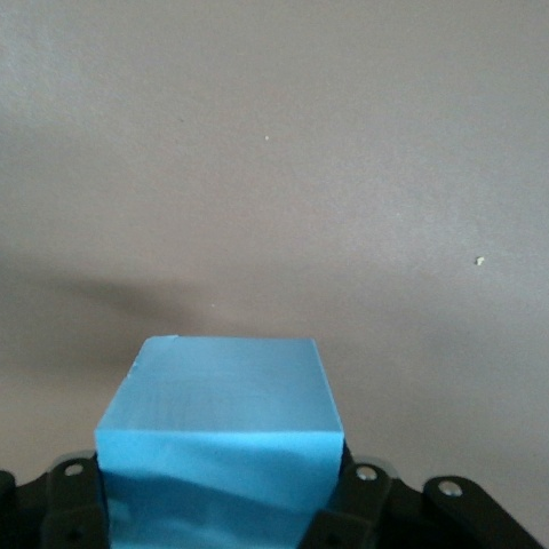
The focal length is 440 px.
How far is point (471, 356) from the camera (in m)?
0.274
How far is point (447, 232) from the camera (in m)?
0.256
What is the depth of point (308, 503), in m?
0.115
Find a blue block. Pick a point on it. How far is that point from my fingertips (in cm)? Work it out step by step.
Where the fingertips would meet: at (230, 447), depth: about 16.4 cm
Blue block: at (221, 434), depth: about 10.8 cm
Forward = object depth - fingertip depth = 10.8 - 16.4 = -5.6 cm
Right of the fingertips: about 0.1 cm
Down from the fingertips: about -2.5 cm
Straight-line distance = sqrt(forward^2 + right^2 + down^2) = sqrt((-5.6)^2 + 0.1^2 + (-2.5)^2) = 6.1 cm
